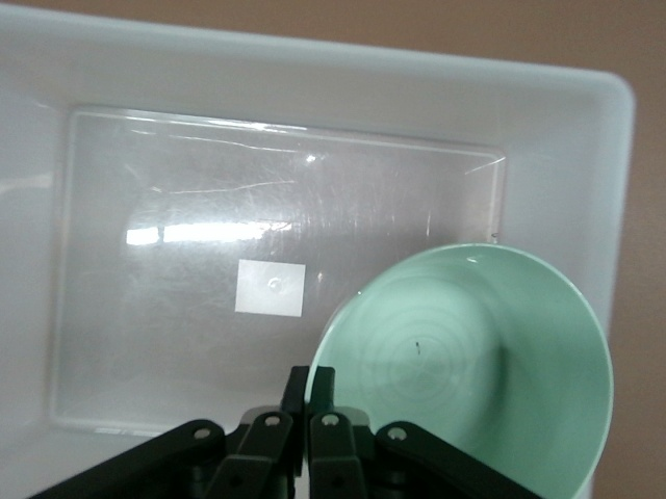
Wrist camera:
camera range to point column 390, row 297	7.6 inches
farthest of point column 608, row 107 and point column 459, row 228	Point column 459, row 228
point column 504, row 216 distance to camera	10.9 inches
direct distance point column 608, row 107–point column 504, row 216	4.0 inches
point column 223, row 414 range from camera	10.9 inches
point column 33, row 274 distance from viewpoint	10.0 inches
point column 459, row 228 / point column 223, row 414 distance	8.2 inches
